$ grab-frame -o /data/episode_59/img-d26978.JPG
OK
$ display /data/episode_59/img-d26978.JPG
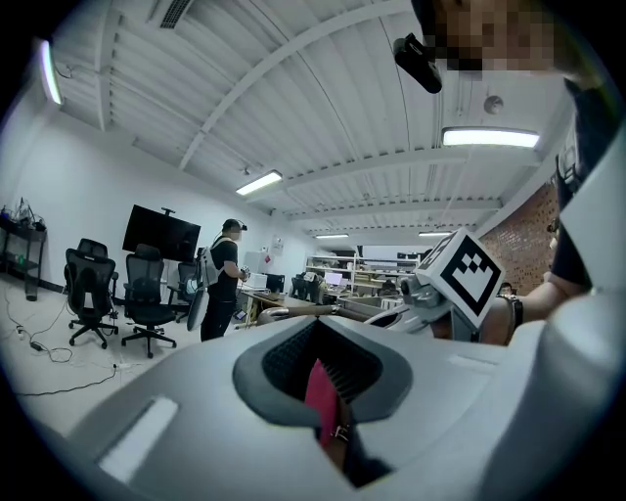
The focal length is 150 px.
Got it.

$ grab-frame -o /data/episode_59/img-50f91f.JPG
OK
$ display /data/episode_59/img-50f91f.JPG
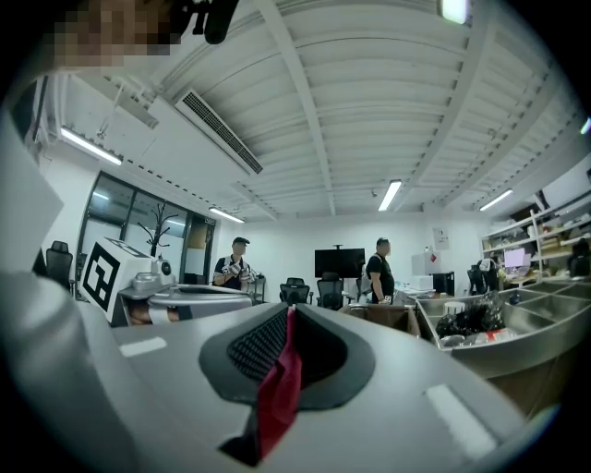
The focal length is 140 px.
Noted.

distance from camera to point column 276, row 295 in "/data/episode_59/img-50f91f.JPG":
3.45 metres
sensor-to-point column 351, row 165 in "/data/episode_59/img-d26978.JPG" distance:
2.34 metres
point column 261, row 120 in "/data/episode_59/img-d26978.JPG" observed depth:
1.65 metres
